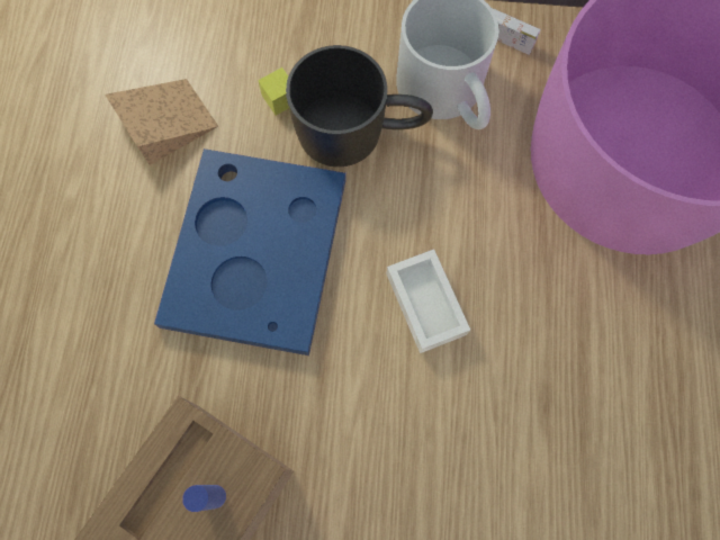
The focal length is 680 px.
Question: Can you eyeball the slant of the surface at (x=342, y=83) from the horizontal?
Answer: 85°

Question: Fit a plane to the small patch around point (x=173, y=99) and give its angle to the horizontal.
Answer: 27°

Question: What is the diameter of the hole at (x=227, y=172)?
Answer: 17 mm

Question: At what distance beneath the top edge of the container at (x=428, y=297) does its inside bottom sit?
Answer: 14 mm

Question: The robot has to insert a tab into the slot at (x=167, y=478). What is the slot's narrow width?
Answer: 18 mm

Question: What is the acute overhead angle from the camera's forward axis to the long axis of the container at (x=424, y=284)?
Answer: 22°

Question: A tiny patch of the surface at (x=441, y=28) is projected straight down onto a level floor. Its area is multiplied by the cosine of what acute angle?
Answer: 90°

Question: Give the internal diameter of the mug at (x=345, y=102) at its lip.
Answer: 78 mm

